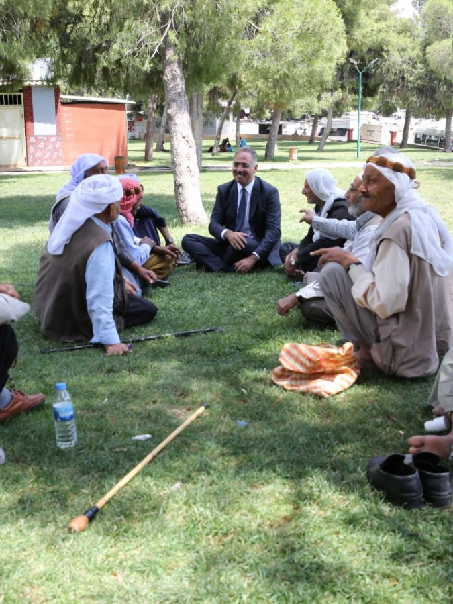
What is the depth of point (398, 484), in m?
3.025
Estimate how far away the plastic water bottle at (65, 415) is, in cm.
363.1
